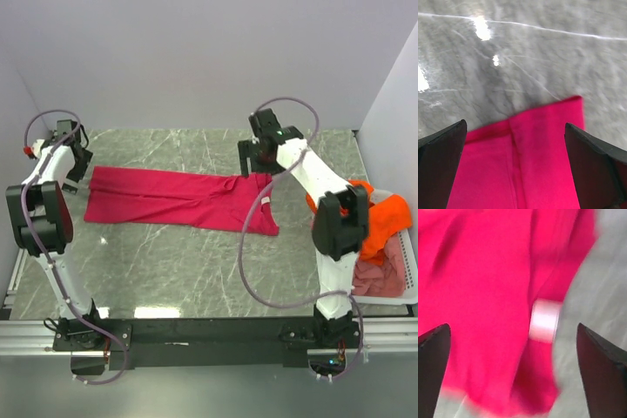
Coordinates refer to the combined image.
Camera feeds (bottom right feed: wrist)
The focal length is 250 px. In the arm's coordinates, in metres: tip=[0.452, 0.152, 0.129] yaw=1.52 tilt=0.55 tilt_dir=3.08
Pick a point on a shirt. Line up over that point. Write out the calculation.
Shirt: pixel (438, 281)
Where the gripper would land: (516, 282)
Offset right in the picture ≈ -0.077 m
Offset up in the picture ≈ 0.001 m
Picture right, in the arm's axes = (cos(yaw), sin(yaw)) = (cos(1.52), sin(1.52)) = (0.051, 0.999)
Picture up, in the arm's axes = (-sin(yaw), cos(yaw)) = (-0.999, 0.051)
Move = offset right × picture right + offset up × picture up = -0.077 × (0.051, 0.999) + 0.001 × (-0.999, 0.051) = (-0.005, -0.077) m
Target = tip + move = (0.452, 0.152) + (-0.005, -0.077) = (0.447, 0.075) m
Distance to move = √((-0.005)² + (-0.077)²) = 0.077 m
Lined up to begin with (within 0.02 m)? 0.077 ≥ 0.02, so no
